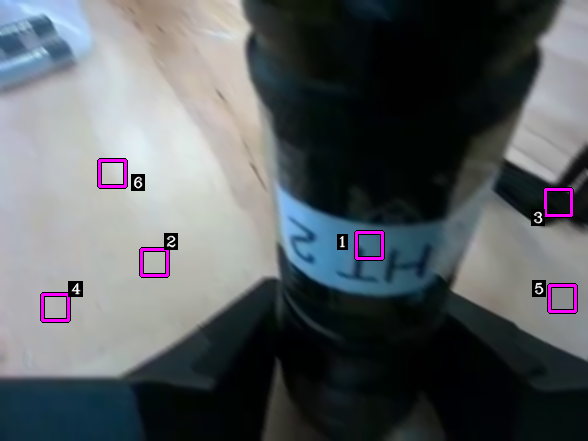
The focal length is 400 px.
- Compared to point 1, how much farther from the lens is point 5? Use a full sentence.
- The depth of point 5 minus the depth of point 1 comes out to 5.7 cm.
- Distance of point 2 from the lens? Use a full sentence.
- Looking through the camera, point 2 is about 12.9 cm away.
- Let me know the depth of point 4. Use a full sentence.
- As far as I can tell, point 4 is 11.9 cm from the camera.
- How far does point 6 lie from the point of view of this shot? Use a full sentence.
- The scene depth at point 6 is 15.9 cm.
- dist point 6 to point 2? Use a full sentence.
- Point 6 and point 2 sit about 5.2 cm from each other.
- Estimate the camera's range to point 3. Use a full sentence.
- The scene depth at point 3 is 12.0 cm.
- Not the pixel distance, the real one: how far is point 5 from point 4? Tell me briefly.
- Straight-line distance, point 5 to point 4: 14.8 cm.
